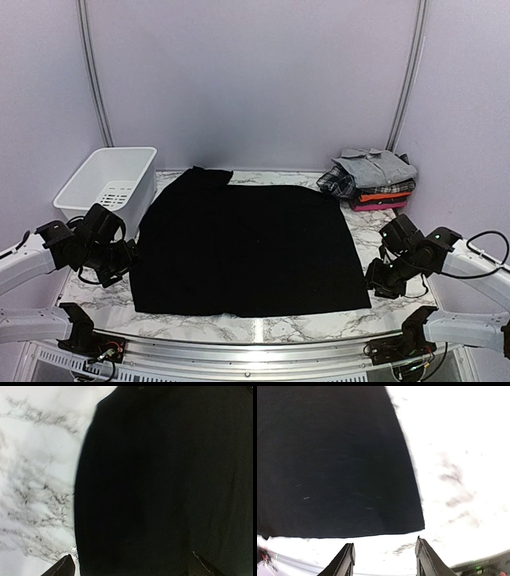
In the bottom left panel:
Q: Tell me if the cloth located at [173, 477] is nearer to the camera than 100 millimeters. (yes/no)
A: No
Q: Can you tell if the point at [230, 454] is more than 100 millimeters away from the camera? (yes/no)
A: Yes
Q: Tell me if the point at [184, 405] is farther away than the point at [114, 410]. (yes/no)
A: Yes
Q: What is the direct line distance between the cloth located at [173, 477] and the point at [23, 483]? Tell me briefly.
A: It's about 179 millimeters.
Q: I want to know how far the point at [170, 399] is from the camera. Tell me briefly.
A: That's 188 millimeters.
Q: If you measured straight from the point at [170, 399] to the point at [230, 454] with a ruler, what would you get? Tell me briefly.
A: Straight line: 157 millimeters.
Q: How far is the point at [217, 559] from me, looking through this camera? Tell me briefly.
A: Roughly 253 millimeters from the viewpoint.
Q: The point at [184, 405] is how far from the point at [147, 412]? Tell me briefly.
A: That's roughly 66 millimeters.
